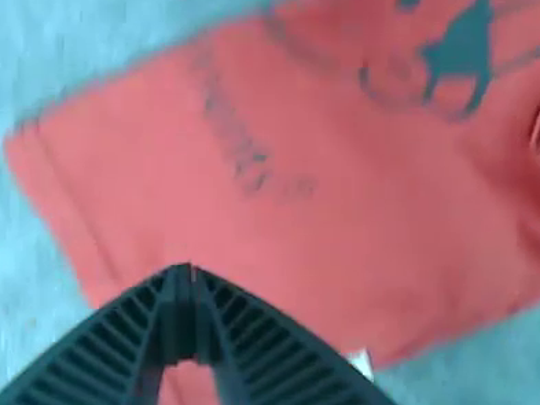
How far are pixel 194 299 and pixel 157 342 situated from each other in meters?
0.011

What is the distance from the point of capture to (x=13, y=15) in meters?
0.242

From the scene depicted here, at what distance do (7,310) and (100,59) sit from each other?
0.112 meters

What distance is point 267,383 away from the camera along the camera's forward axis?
9.7 cm

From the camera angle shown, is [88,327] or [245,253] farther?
[245,253]

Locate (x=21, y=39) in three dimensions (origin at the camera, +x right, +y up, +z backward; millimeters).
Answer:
(-101, 66, -243)

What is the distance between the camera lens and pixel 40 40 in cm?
24.3

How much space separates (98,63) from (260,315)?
0.540 ft

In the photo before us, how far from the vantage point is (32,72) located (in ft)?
0.804

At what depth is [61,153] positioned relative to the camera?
0.247m

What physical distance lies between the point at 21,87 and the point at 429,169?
0.541ft

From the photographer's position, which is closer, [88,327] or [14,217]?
[88,327]

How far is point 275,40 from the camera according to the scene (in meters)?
0.239

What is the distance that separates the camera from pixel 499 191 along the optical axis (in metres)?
0.236

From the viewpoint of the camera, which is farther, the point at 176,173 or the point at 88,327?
the point at 176,173

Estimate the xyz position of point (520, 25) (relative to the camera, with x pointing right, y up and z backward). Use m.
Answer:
(0.091, 0.065, -0.231)

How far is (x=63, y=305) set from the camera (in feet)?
0.841

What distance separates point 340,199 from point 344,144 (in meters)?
0.021

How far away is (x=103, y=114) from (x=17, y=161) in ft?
0.135

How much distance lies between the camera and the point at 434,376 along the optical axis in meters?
0.256

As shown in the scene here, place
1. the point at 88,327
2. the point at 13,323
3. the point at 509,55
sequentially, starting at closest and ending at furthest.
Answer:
the point at 88,327, the point at 509,55, the point at 13,323

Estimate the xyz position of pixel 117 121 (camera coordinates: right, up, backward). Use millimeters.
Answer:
(-61, 33, -245)

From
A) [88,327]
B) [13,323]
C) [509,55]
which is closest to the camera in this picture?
[88,327]
